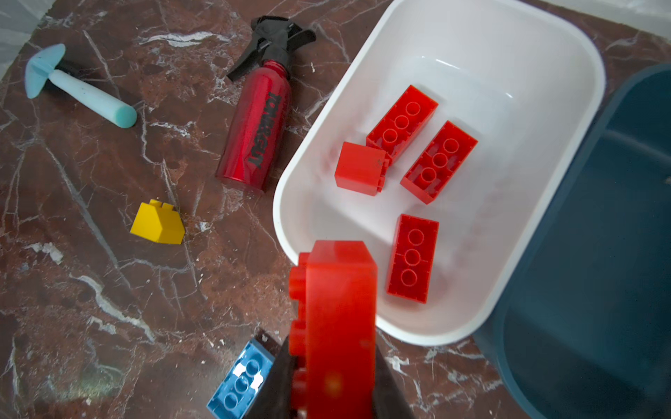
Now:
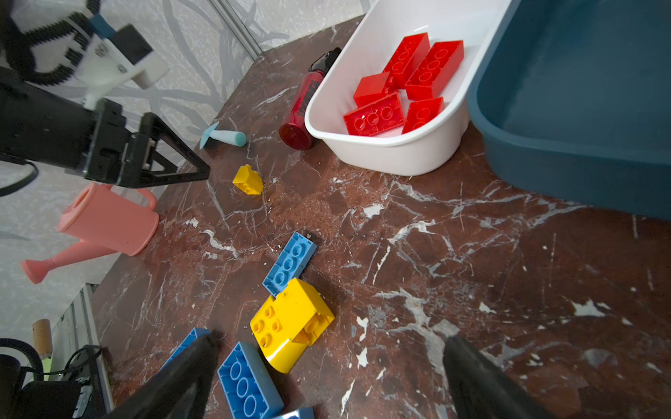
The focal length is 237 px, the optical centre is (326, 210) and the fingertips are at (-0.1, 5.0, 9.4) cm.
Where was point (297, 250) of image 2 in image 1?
[252, 367]
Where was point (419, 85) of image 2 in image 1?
[420, 187]
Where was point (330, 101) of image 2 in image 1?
[308, 163]
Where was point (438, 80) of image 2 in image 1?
[443, 192]
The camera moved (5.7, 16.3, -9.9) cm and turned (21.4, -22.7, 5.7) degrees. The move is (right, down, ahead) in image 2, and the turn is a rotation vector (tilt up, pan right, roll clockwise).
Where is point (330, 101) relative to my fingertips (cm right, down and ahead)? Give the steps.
Match in image 1: (308, 163)
Lens distortion: small
Without the rotation = (308, 163) rotated by (-21.4, 22.7, -5.7) degrees = (405, 251)
Parallax in y = 251 - 101 = 150 px
Pixels from centre = 251 - 210 = 41 px
Depth = (focal length * move down - pixels from centre * move ahead) / parallax = (237 * 16.3 - 41 * (-9.9)) / 150 = (3863.1 - (-405.9)) / 150 = 4269 / 150 = 28.5 cm
Right of the camera ≈ 0.5 cm
Down from the camera ≈ -12.4 cm
Offset = (right, down, depth) - fingertips = (0.5, -12.4, 28.5) - (-0.1, 5.0, 9.4) = (0.6, -17.4, 19.1) cm
Between the fingers? no
